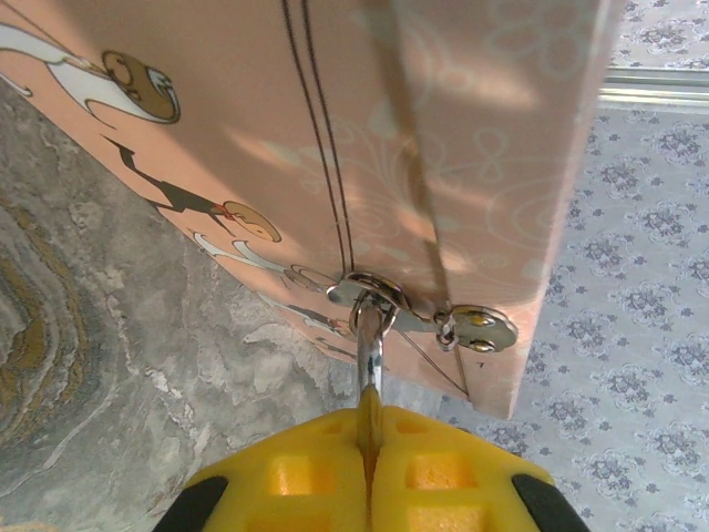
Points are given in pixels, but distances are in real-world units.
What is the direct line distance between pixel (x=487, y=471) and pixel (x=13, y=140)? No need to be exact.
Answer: They're about 0.09 m apart.
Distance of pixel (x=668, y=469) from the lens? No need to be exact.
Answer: Maybe 0.55 m.
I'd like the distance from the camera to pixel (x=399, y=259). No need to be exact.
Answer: 0.08 m, roughly.
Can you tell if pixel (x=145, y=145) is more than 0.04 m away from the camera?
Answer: yes
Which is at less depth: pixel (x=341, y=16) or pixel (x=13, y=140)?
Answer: Pixel (x=341, y=16) is the nearer one.
